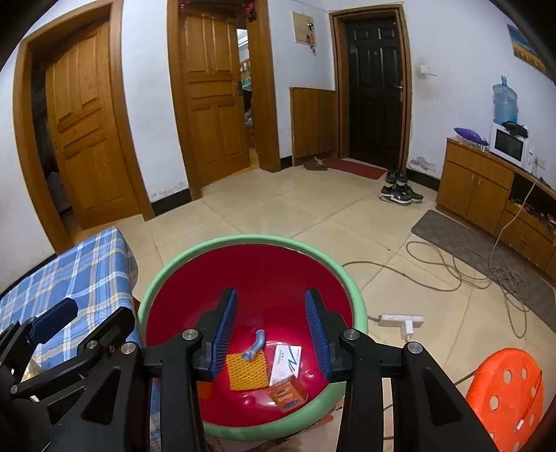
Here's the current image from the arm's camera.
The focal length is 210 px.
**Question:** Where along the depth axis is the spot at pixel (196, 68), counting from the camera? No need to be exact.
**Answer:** It's 1.39 m away.

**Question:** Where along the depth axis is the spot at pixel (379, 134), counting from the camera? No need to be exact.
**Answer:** It's 2.06 m away.

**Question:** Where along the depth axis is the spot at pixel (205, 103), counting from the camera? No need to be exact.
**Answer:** It's 1.64 m away.

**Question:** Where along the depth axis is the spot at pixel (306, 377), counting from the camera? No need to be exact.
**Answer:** It's 0.32 m away.

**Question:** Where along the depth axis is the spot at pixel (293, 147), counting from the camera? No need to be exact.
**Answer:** It's 2.17 m away.

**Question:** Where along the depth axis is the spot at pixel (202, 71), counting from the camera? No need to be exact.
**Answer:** It's 1.45 m away.

